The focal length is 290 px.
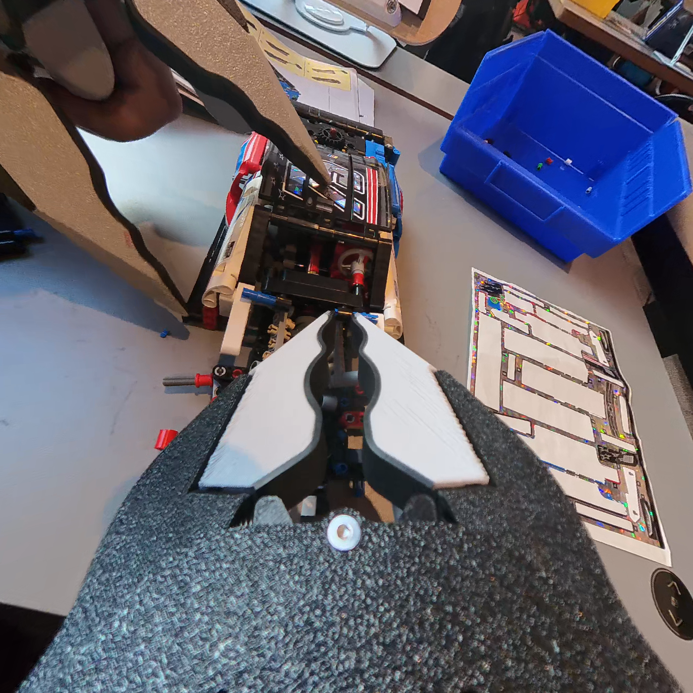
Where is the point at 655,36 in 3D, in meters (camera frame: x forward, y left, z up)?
(1.196, -1.271, 1.273)

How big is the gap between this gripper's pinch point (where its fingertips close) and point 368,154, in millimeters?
156

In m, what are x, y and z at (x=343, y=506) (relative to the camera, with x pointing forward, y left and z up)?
(0.156, 0.002, -0.086)

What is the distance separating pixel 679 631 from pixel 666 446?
13.2cm

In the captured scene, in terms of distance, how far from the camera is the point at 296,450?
7.0 centimetres

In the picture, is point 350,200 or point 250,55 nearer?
point 250,55

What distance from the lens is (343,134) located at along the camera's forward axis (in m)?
0.22

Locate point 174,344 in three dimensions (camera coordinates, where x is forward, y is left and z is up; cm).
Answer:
(17.0, 10.0, 0.1)

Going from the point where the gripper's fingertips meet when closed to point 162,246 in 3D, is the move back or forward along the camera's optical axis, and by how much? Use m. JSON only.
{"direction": "forward", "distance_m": 0.044}

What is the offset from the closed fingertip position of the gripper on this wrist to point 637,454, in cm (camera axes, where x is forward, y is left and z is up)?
(7.9, -23.2, -10.0)

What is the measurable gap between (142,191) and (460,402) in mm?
257

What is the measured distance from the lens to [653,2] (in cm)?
368.4

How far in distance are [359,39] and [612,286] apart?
1.682 ft

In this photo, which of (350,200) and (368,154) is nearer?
(350,200)

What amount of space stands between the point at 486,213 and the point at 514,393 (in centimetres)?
22.2

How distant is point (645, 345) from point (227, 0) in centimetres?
42.9

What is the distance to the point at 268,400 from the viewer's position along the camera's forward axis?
85 millimetres

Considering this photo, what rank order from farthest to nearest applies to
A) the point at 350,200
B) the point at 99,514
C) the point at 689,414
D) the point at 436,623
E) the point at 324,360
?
the point at 689,414 > the point at 350,200 > the point at 99,514 > the point at 324,360 > the point at 436,623

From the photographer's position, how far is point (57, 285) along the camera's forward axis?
16.6cm

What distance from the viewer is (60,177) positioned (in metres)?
0.11

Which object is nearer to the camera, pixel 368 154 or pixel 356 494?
pixel 356 494

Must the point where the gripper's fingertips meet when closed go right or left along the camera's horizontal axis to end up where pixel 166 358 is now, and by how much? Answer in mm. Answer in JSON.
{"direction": "left", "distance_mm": 101}

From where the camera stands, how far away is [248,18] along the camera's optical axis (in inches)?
13.19

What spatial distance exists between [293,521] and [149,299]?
0.15 meters

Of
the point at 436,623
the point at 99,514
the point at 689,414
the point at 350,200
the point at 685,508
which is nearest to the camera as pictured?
the point at 436,623

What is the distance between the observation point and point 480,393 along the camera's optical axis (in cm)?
21.6

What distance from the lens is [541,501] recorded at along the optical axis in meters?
0.06
